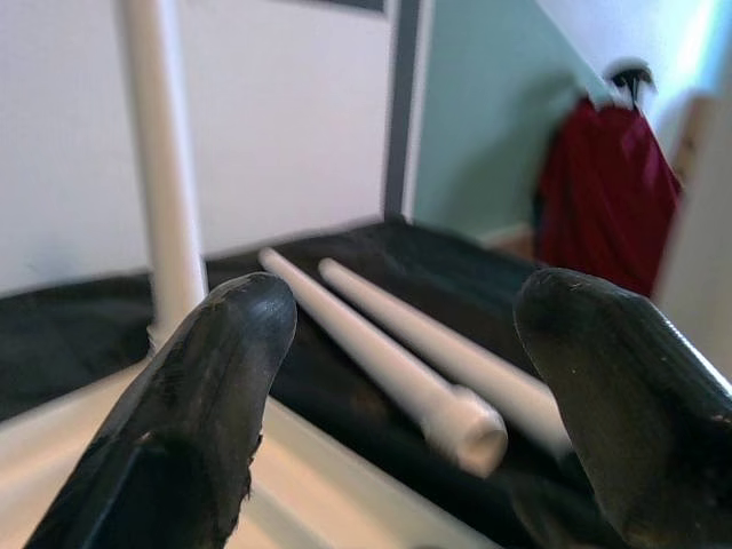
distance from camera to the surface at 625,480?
6.8 cm
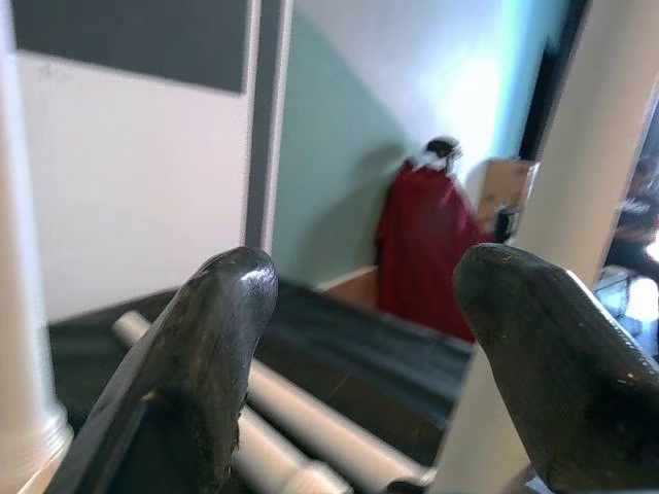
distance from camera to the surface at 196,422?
6.0 cm
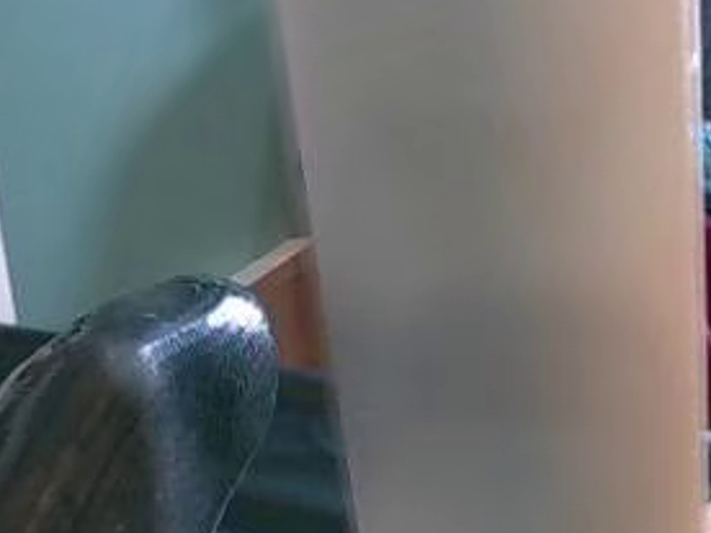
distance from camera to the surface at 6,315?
95.6 cm
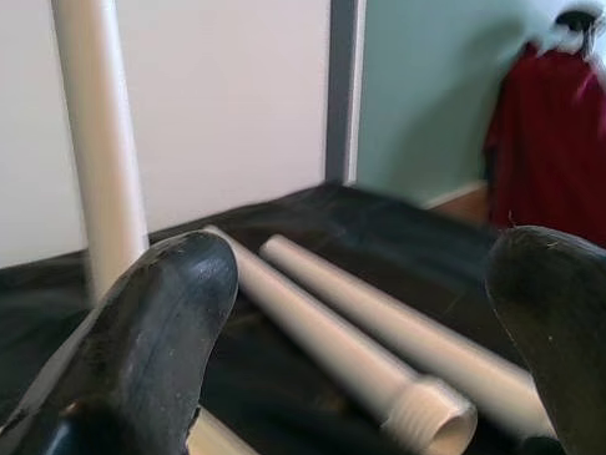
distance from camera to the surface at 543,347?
8.0 cm
